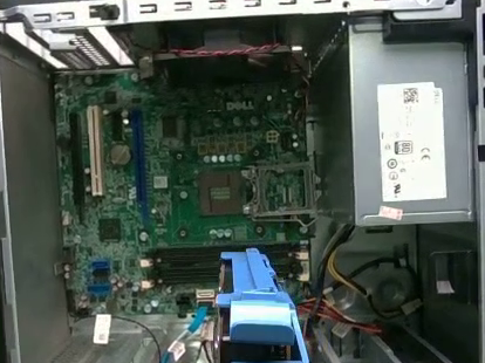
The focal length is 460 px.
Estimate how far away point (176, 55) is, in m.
0.309
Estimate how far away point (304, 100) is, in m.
0.446
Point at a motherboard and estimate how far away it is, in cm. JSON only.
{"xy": [178, 176], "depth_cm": 45.4}
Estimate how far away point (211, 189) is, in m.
0.453
